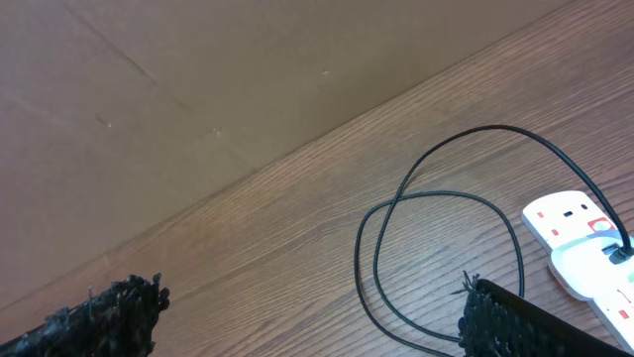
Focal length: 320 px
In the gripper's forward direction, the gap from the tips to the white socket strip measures 0.210 metres.
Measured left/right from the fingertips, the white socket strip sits 0.266 metres to the right.
